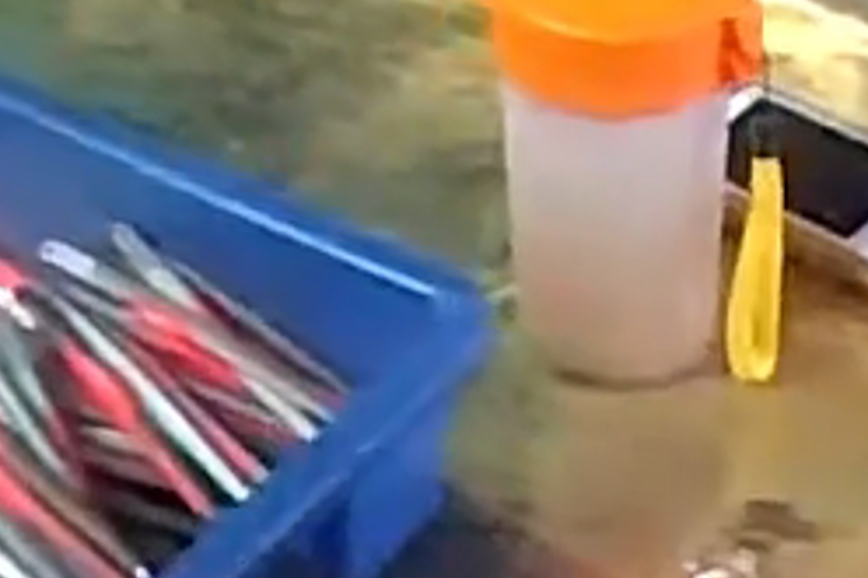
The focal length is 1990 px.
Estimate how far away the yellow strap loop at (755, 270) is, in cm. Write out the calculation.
Endpoints: (765, 156), (749, 384)
Real size ≈ 6.4 cm
Size in the image = sqrt((765 - 749)^2 + (384 - 156)^2) = 229 px
Distance = focal length * real size / size in the image = 1990 * 6.4 / 229 = 55.6 cm
